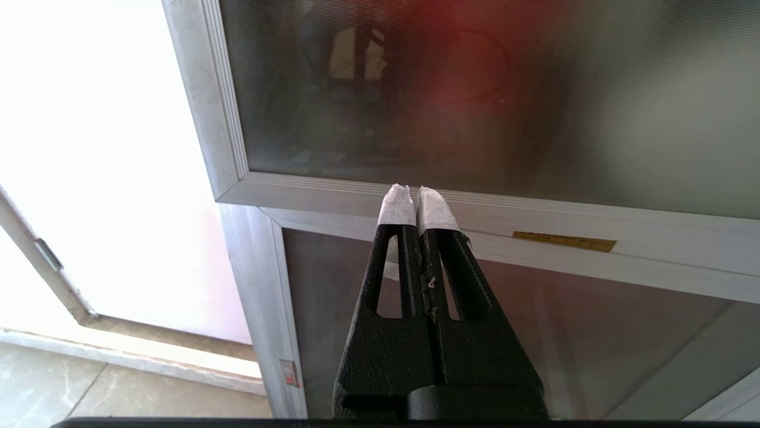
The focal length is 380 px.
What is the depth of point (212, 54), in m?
0.33
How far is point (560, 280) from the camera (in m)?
0.42
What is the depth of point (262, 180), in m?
0.42
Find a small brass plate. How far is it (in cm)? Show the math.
Location: (563, 240)
Opposite edges: (511, 237), (614, 246)
Apparent size = sqrt((614 - 511)^2 + (246 - 237)^2) = 103 px
Real size ≈ 9.9 cm
Distance from the camera = focal length * real size / apparent size = 380 * 9.9 / 103 = 36.5 cm
